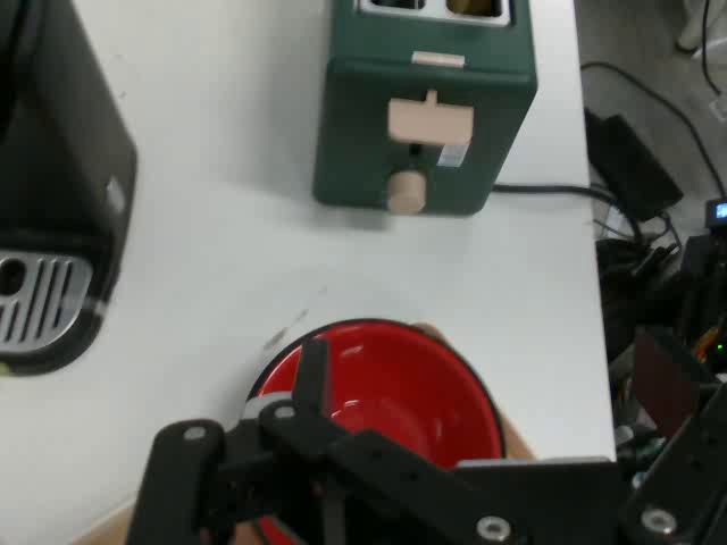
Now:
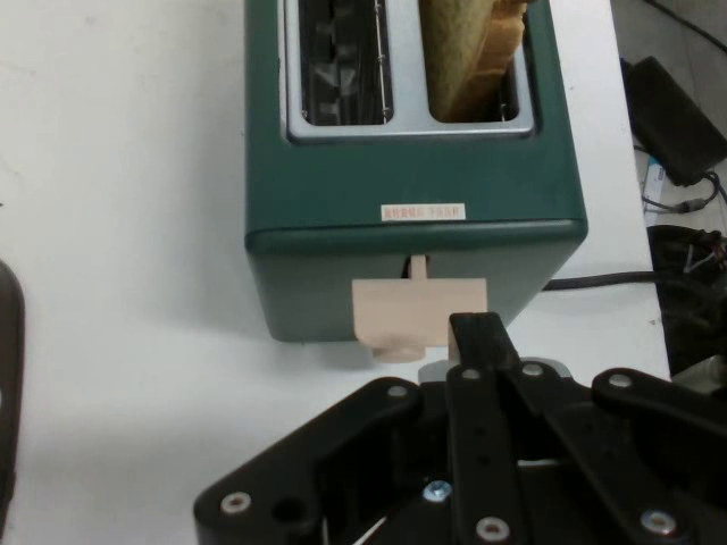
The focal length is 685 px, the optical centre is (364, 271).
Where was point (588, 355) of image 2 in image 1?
[540, 240]
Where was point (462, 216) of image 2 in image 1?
[463, 64]
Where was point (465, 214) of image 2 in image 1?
[464, 63]
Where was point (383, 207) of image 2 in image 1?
[415, 52]
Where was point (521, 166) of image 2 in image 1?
[501, 43]
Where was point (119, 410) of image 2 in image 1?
[199, 236]
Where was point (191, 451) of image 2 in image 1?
[249, 268]
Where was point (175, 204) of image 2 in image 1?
[248, 108]
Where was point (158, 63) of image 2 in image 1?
[243, 15]
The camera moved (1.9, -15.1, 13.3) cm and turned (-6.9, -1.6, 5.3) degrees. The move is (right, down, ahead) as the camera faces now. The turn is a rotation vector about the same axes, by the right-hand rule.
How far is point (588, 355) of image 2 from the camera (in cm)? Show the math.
Same point in image 1: (540, 240)
Lens distortion: small
With the camera's turn undone = (540, 240) rotated by (6.9, 1.6, -5.3) degrees = (556, 139)
Parallax in y = 139 - 355 = -216 px
Pixels from centre = 139 - 271 = -132 px
Depth = (focal length · move down - pixels from centre · move ahead) / parallax = (685 · (-15.1) - (-132) · 13.3) / (-216) = (-10343.5 - (-1755.6)) / (-216) = -8587.9 / (-216) = 39.8 cm
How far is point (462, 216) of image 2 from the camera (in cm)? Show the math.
Same point in image 1: (463, 64)
Lens distortion: small
With the camera's turn undone = (463, 64) rotated by (6.9, 1.6, -5.3) degrees = (463, -41)
Parallax in y = -41 - 216 = -257 px
Pixels from centre = -41 - 271 = -312 px
Depth = (focal length · move down - pixels from centre · move ahead) / parallax = (685 · (-15.1) - (-312) · 13.3) / (-257) = (-10343.5 - (-4149.6)) / (-257) = -6193.9 / (-257) = 24.1 cm
